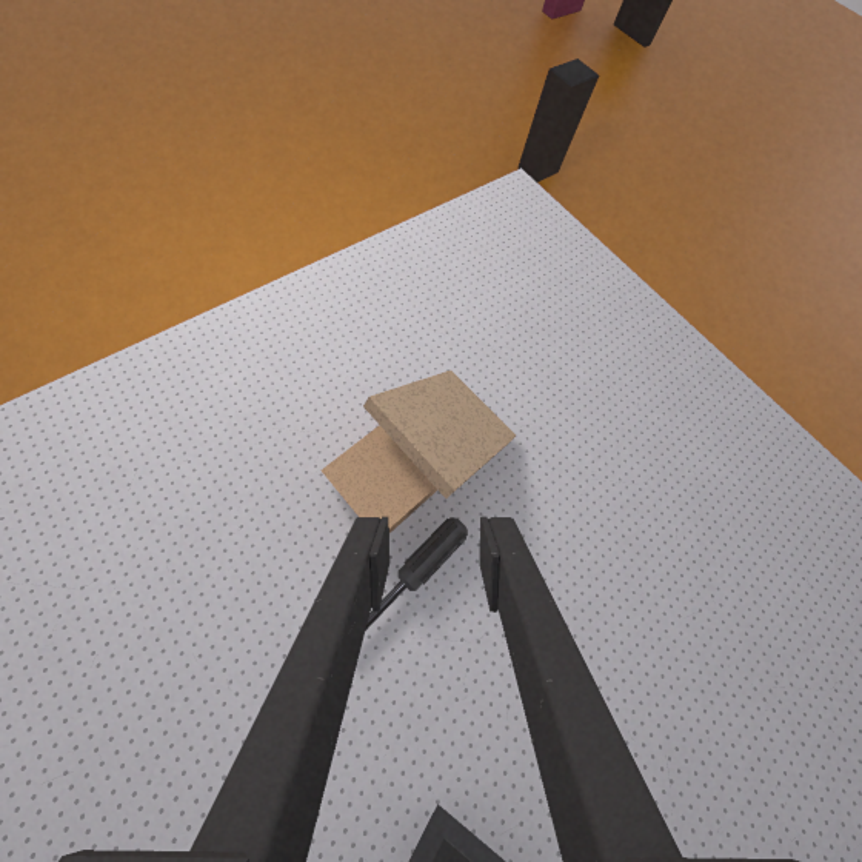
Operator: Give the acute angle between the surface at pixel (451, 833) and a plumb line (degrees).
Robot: 1
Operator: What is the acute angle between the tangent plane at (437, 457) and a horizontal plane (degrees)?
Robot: 34
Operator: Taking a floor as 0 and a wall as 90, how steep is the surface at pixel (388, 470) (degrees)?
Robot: 0
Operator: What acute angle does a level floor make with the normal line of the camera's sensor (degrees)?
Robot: 69
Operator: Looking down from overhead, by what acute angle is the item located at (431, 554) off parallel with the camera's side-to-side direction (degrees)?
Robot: 44
